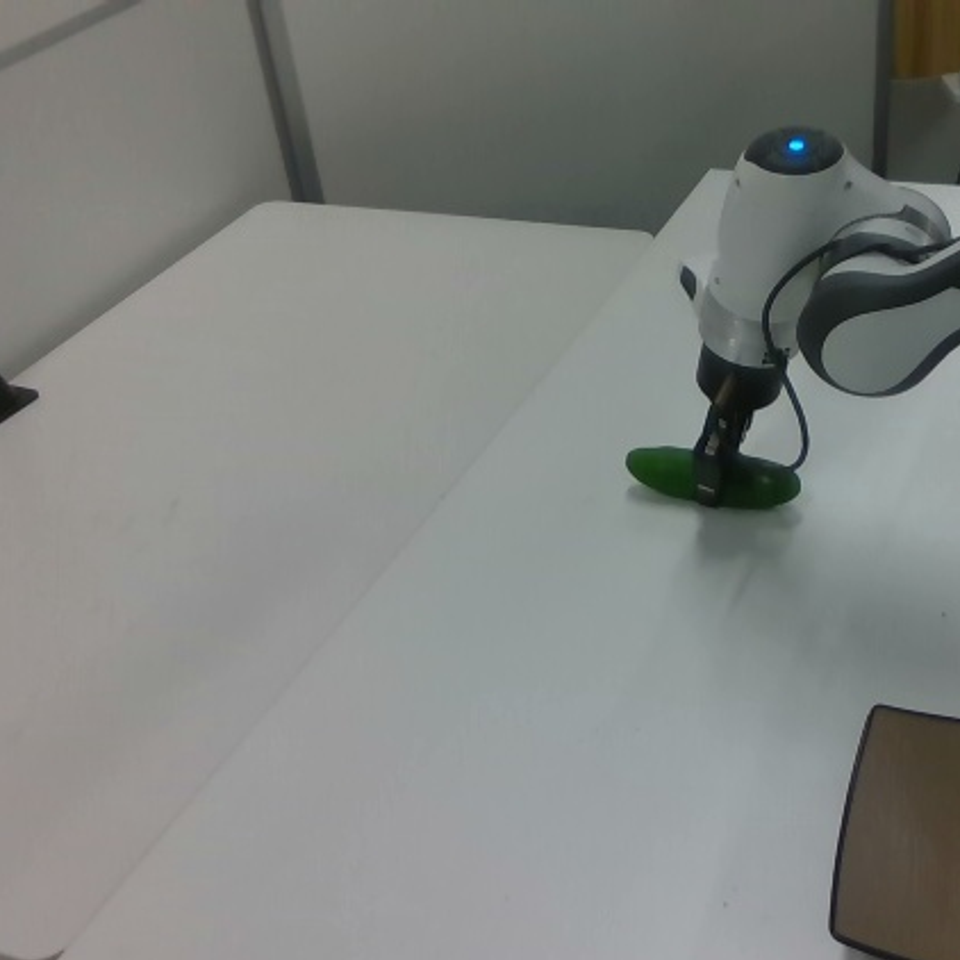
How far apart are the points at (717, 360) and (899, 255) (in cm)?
19.7
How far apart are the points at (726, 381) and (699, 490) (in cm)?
13.4
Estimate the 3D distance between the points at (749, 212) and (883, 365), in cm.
15.6
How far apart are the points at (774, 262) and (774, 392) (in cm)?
14.9
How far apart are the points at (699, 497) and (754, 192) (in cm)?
32.3
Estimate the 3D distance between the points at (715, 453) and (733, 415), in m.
0.036
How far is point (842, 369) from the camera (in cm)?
99.3
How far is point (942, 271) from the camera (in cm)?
94.3
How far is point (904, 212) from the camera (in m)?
1.031
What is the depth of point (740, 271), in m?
1.063
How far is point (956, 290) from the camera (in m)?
0.946
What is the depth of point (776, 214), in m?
1.016
